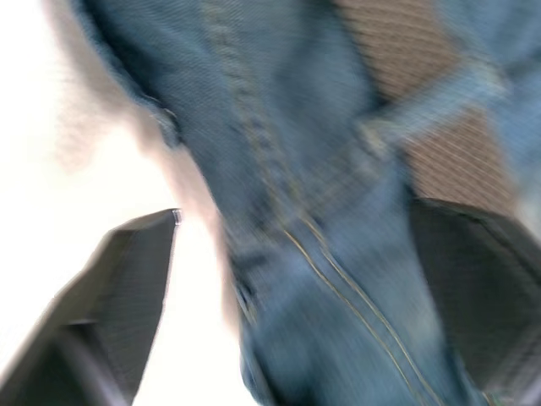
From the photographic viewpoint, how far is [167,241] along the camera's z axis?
0.10 metres

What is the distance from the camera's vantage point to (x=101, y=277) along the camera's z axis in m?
0.06

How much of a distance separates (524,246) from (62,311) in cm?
8.9

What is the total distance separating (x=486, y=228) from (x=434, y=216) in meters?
0.02

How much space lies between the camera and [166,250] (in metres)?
0.10

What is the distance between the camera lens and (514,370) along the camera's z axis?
6.3 centimetres

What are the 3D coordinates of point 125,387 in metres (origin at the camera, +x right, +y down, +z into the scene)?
(-0.030, 0.038, 0.067)

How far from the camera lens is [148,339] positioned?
8.2 cm

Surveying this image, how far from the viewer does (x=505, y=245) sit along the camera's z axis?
0.212 ft

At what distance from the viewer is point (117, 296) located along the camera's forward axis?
64 millimetres

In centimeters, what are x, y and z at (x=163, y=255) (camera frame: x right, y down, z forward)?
(-3.0, 1.6, 9.5)

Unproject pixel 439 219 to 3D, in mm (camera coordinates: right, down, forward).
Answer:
(44, 5, 86)

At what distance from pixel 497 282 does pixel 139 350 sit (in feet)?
0.25

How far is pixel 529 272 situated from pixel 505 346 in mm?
16

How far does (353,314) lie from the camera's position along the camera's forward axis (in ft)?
0.56

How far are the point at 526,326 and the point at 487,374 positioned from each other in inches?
0.66

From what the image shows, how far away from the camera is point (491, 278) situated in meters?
0.07
